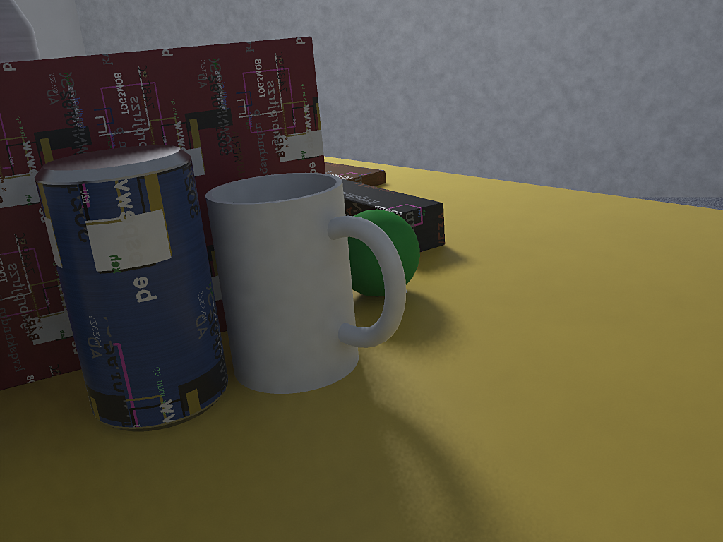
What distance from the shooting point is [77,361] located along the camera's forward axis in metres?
0.374

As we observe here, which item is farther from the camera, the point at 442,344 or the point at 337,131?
the point at 337,131

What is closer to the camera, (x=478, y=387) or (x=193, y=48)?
(x=478, y=387)

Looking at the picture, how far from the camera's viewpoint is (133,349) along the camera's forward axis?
0.292 metres

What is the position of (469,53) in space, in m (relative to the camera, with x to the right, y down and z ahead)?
(0.581, -1.176, 3.628)

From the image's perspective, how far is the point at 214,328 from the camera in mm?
319

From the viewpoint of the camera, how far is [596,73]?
346.2 cm

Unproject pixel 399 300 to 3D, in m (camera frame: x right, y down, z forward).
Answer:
(0.018, 0.014, 0.309)

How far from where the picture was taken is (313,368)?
33.0 centimetres

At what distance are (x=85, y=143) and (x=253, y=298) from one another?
0.406ft

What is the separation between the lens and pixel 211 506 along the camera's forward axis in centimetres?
25.5

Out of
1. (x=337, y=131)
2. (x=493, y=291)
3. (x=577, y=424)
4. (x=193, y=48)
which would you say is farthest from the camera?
(x=337, y=131)

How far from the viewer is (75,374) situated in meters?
0.371

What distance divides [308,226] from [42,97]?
15.0 centimetres

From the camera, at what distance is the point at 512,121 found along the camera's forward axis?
3676mm

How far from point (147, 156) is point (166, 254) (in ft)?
0.142

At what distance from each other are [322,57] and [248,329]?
12.446ft
